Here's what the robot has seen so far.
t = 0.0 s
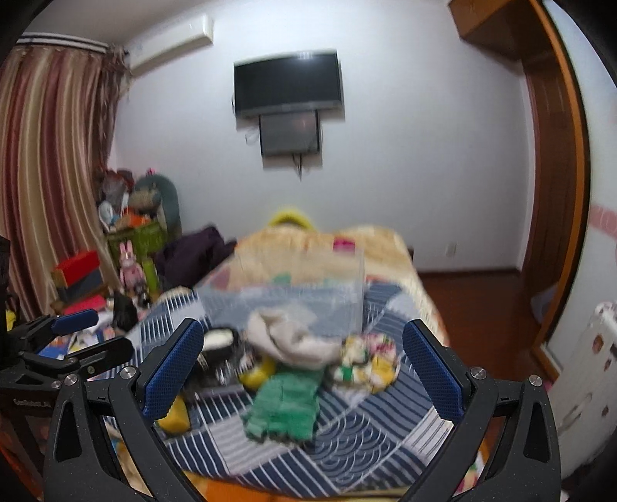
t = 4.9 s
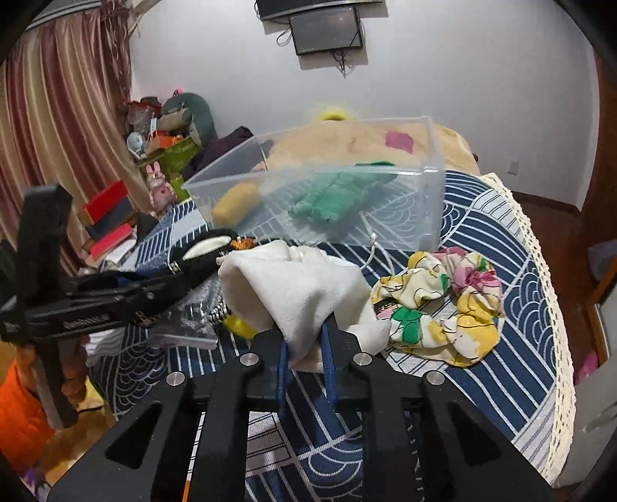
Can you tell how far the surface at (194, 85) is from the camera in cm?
Estimated at 132.6 centimeters.
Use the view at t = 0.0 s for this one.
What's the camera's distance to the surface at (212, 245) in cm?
86.2 centimeters, roughly.
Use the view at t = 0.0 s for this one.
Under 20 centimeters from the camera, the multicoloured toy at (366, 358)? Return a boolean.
False
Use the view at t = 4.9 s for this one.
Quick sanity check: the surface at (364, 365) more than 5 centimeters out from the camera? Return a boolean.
True
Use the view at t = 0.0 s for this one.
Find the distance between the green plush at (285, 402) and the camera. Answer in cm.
It's roughly 19.9 centimeters from the lens.
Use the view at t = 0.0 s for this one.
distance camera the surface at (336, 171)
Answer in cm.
Maybe 152.7 centimeters.
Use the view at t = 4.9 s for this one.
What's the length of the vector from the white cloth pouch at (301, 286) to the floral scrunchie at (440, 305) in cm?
The distance is about 9.8 centimeters.
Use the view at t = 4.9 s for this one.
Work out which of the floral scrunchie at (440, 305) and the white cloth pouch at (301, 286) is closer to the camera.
the white cloth pouch
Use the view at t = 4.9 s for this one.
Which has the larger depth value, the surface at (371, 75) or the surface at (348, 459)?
Probably the surface at (371, 75).
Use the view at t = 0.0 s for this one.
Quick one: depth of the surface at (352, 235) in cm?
Around 91.0 centimeters.
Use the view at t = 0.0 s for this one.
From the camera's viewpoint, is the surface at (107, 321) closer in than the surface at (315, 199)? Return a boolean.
True
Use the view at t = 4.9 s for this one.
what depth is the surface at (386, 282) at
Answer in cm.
Roughly 14.5 centimeters.
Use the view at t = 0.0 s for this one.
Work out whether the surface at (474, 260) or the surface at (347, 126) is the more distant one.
The surface at (474, 260) lies farther out.
